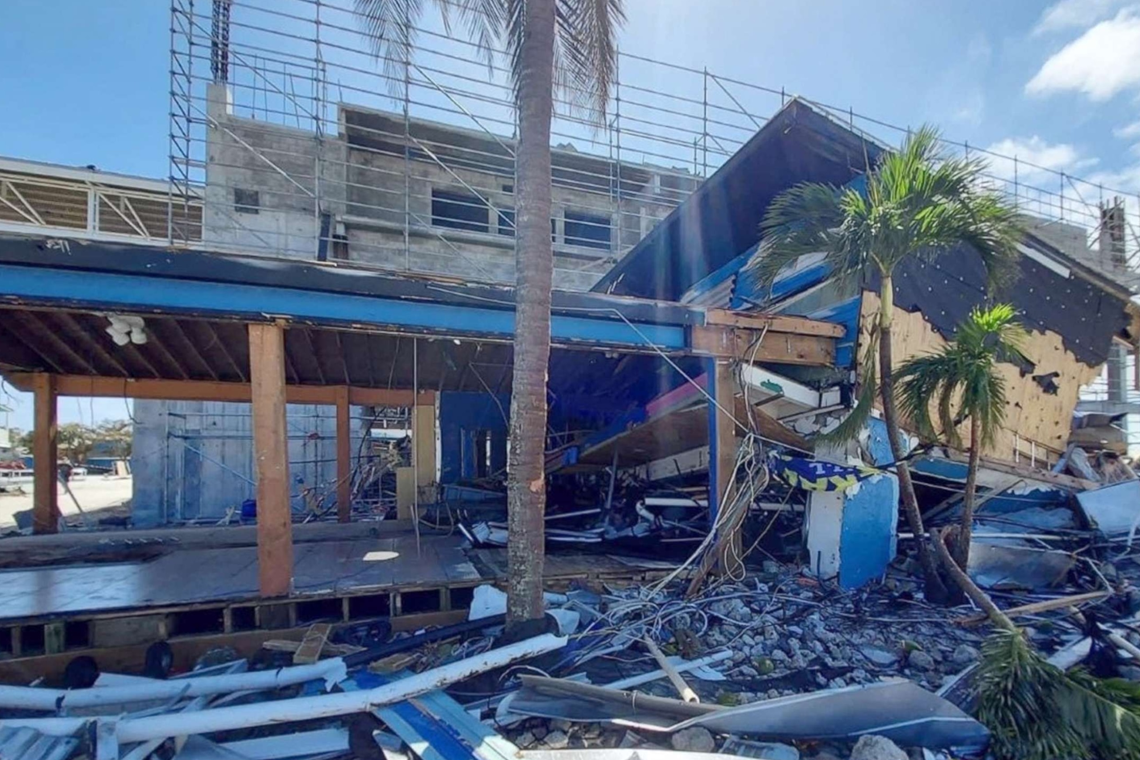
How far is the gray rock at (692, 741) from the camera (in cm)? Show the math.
Edges: (670, 738), (715, 741)
Actual size ≈ 27.5 cm
Apparent size = √((715 - 670)² + (741 - 738)²) = 45 px
Focal length ≈ 550 px
Depth = focal length × actual size / apparent size = 550 × 27.5 / 45 = 336.1 cm
